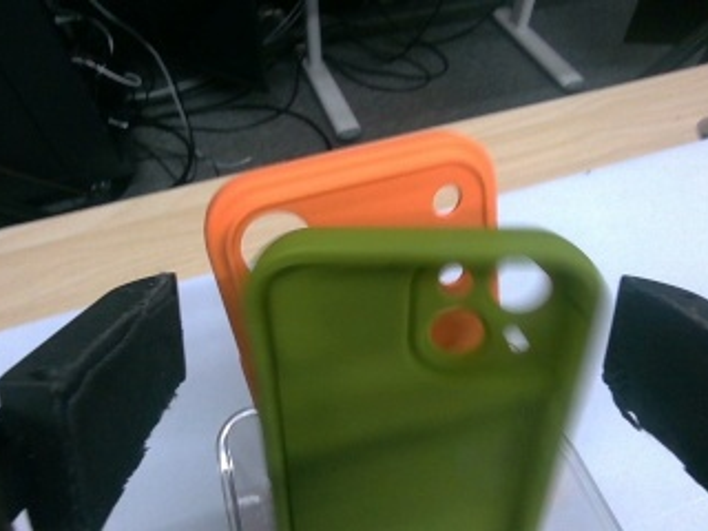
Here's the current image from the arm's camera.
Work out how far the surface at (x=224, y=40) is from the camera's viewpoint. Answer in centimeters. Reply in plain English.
Seen from the camera, the surface at (x=224, y=40) lies at a depth of 136.5 cm.
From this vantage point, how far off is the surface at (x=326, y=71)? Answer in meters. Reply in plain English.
The camera is separated from the surface at (x=326, y=71) by 1.522 m.
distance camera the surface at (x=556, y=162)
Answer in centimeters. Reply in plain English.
The distance from the camera to the surface at (x=556, y=162) is 35.0 cm.
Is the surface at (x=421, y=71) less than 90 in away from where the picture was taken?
yes
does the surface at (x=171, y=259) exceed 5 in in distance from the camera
yes
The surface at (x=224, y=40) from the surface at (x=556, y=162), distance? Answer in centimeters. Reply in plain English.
distance from the surface at (x=224, y=40) to the surface at (x=556, y=162) is roughly 127.5 cm
